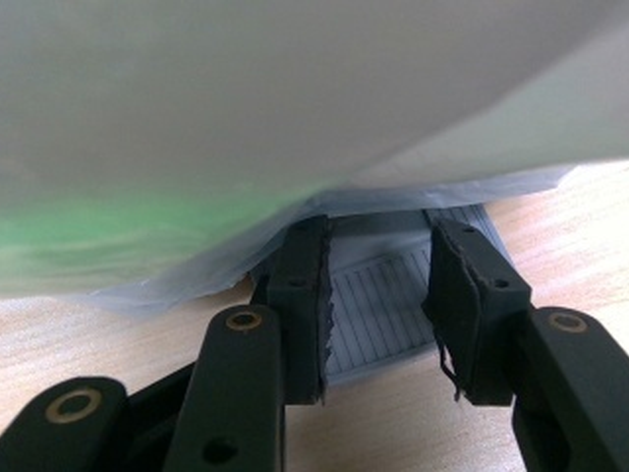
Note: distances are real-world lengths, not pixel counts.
(1) Estimate the distance that separates the spot at pixel (386, 299) and the spot at pixel (415, 229).
Solution: 0.9 inches
(2) Check which of the spot at pixel (490, 315) and the spot at pixel (352, 331) is farther from the camera.
[1] the spot at pixel (490, 315) [2] the spot at pixel (352, 331)
Solution: 2
(3) Measure how far the spot at pixel (352, 331) and the grey ribbed pedal located at (376, 290) are from each other.
Solution: 0.5 inches
(4) Find the distance between the spot at pixel (561, 250) and the camera.
[1] 5.0 inches [2] 2.9 inches
Solution: 1
(5) In three-dimensional space, how far apart are the spot at pixel (561, 250) and the spot at pixel (197, 343)?
[1] 4.4 inches [2] 2.2 inches [3] 8.5 inches
Solution: 1
